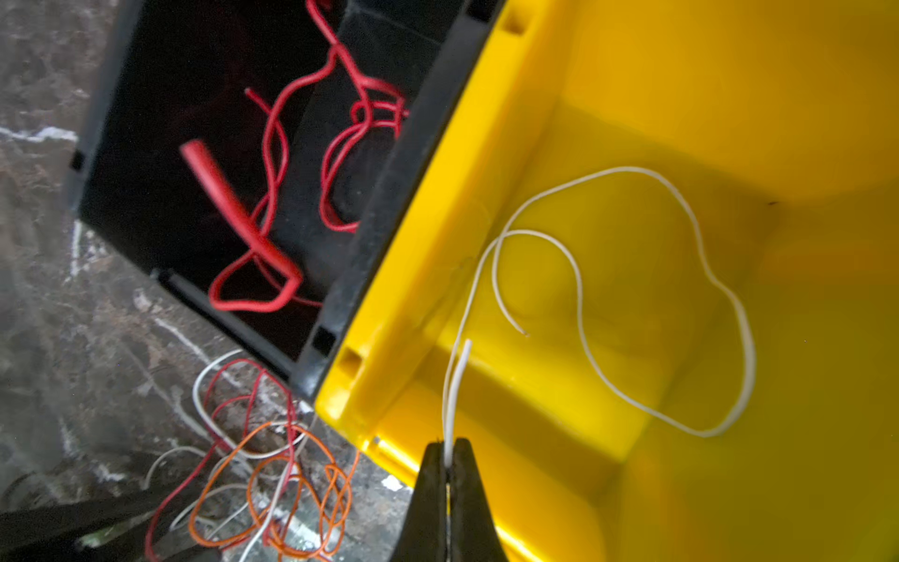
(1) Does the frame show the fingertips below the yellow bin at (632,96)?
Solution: Yes.
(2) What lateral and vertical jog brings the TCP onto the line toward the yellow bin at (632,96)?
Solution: To face the yellow bin at (632,96) head-on, the hand should translate 2.6 inches right and 3.6 inches up.
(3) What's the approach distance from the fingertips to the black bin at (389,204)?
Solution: Along the gripper's pointing direction, the black bin at (389,204) lies ahead of the fingertips by 0.7 inches.
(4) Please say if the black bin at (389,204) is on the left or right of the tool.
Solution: For alignment with the black bin at (389,204), the direction of travel is left.
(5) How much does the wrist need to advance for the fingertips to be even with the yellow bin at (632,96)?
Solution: The approach-axis offset between the TCP and the yellow bin at (632,96) is 2.6 inches.
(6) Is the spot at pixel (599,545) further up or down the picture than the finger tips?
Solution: In the picture, the spot at pixel (599,545) appears further down.
